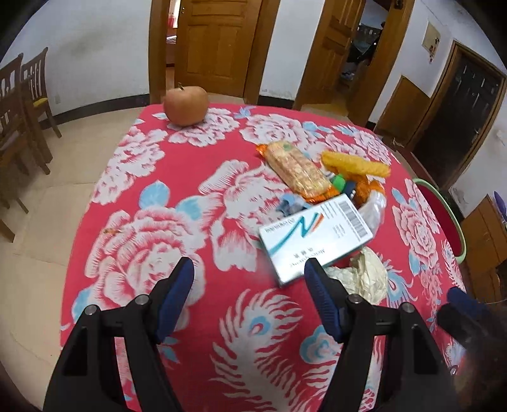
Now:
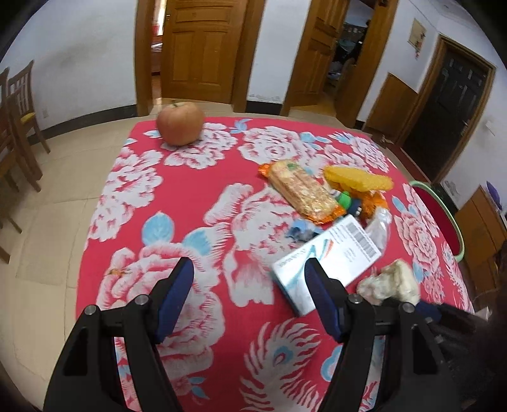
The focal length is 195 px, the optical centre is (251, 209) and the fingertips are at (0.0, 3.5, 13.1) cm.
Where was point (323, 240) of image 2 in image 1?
[313, 213]
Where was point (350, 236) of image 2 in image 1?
[342, 213]
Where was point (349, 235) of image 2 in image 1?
[341, 212]
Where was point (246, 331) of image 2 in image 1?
[224, 295]
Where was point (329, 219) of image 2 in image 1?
[321, 198]
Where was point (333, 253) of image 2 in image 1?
[322, 226]
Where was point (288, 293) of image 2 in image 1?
[272, 262]
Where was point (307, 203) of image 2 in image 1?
[299, 181]
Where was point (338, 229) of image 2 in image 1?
[330, 205]
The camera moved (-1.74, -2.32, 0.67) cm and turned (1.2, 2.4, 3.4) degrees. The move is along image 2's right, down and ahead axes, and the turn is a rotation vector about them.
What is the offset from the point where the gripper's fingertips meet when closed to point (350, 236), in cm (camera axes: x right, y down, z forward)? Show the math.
Same point in image 1: (342, 213)
Lens distortion: too large to triangulate
Estimated depth: about 14.4 cm
Right of the camera: about 8.1 cm
Down from the camera: about 2.2 cm
Offset = (right, down, depth) - fingertips = (8.1, 2.2, 14.4) - (0.0, 3.5, 13.1) = (8.1, -1.3, 1.3) cm
Is that point where the fingertips would close? no
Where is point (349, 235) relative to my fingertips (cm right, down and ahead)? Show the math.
Same point in image 1: (341, 212)
Lens distortion: too large to triangulate
Estimated depth: about 14.4 cm
Right of the camera: about 8.1 cm
Down from the camera: about 2.1 cm
Offset = (right, down, depth) - fingertips = (8.1, 2.1, 14.4) - (0.0, 3.5, 13.1) = (8.1, -1.4, 1.3) cm
Is that point where the fingertips would close? no
